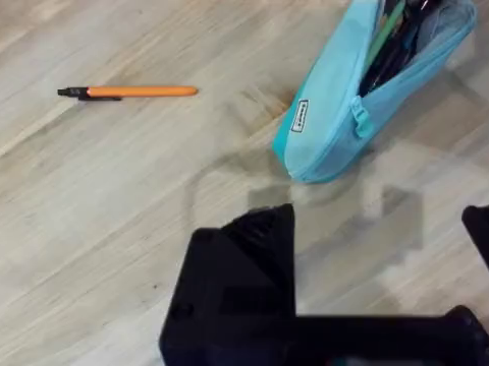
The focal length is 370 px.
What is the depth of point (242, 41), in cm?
40.5
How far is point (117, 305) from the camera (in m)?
0.40
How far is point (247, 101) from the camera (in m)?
0.41
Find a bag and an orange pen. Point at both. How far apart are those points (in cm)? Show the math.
Bag: pixel (329, 132), depth: about 32.0 cm
Orange pen: pixel (130, 92), depth: about 39.5 cm
Difference in the image plane: about 21.2 cm
Depth difference = 39.5 - 32.0 = 7.5 cm
Total distance = sqrt(difference in the image plane^2 + depth difference^2) = sqrt(21.2^2 + 7.5^2) = 22.5 cm
